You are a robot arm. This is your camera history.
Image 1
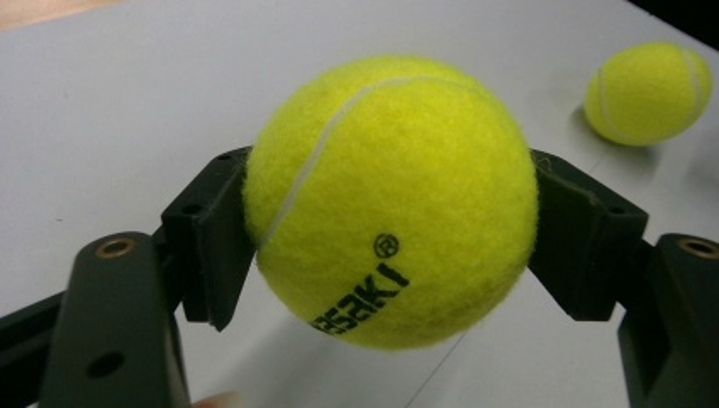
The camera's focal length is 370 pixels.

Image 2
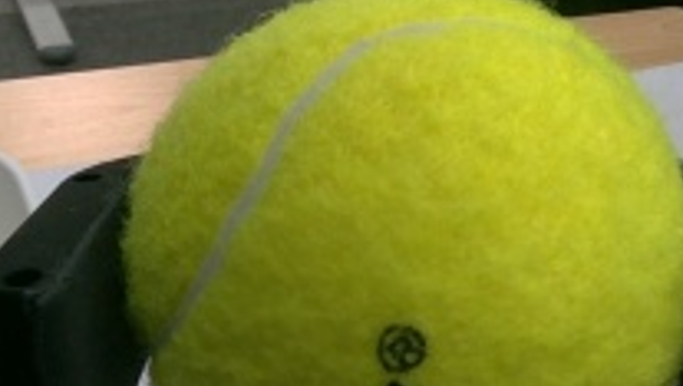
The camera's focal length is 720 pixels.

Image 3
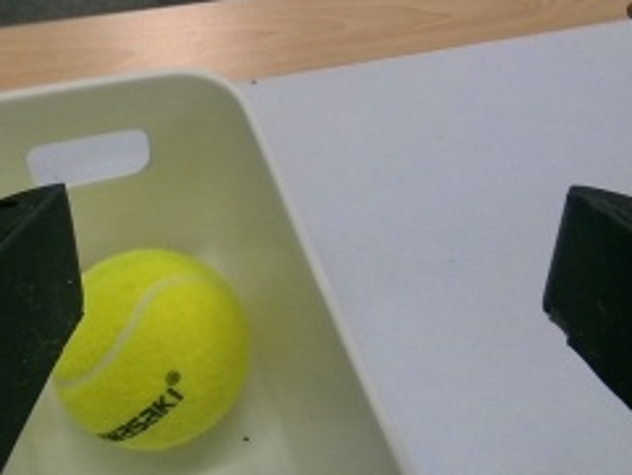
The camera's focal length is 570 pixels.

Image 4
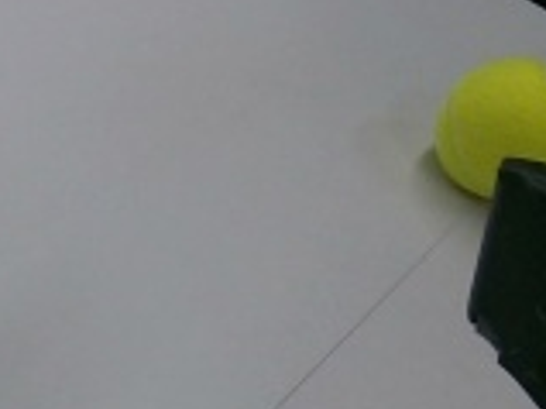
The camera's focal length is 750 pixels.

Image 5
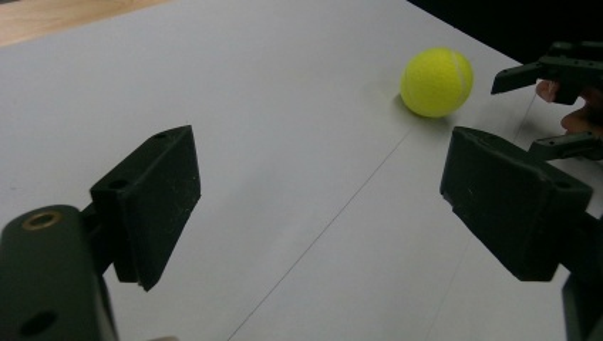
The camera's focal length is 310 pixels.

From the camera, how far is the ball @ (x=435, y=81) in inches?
~11.1 inches

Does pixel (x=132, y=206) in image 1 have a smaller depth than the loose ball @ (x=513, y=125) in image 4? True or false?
true

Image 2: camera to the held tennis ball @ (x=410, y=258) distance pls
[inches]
~2.7 inches

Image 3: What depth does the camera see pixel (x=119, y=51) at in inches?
~13.8 inches

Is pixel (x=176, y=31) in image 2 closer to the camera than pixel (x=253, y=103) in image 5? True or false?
false

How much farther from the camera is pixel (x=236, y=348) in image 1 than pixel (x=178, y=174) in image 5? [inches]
2.4 inches

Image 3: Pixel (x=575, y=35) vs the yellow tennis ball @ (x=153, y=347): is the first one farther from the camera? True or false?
true

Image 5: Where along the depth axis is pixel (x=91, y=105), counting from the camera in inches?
~9.5 inches

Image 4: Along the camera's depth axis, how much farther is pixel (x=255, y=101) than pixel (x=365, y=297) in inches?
~2.7 inches

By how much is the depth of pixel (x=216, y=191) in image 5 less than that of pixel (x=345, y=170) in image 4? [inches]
6.2 inches

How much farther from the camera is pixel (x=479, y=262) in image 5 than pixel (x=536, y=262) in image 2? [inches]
6.6 inches

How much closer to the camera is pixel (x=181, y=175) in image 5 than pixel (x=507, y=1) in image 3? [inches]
14.4 inches

